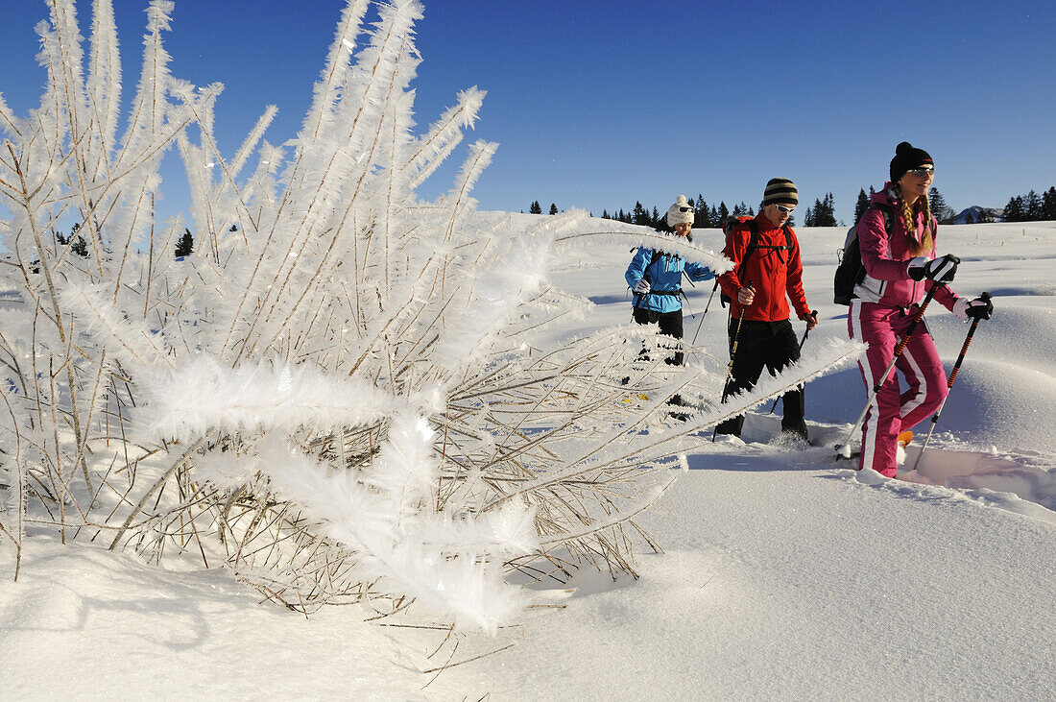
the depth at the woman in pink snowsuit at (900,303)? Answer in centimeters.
The camera is 348.4 centimeters from the woman in pink snowsuit at (900,303).
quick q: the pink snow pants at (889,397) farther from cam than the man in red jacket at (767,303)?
Nope.
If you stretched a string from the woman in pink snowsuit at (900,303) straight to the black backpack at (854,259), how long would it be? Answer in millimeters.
approx 350 millimeters
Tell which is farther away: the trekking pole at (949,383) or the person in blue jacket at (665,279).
Farther: the person in blue jacket
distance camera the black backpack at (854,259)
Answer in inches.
It's 145.3 inches away.
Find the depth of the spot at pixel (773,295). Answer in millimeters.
That's 4167 millimeters.
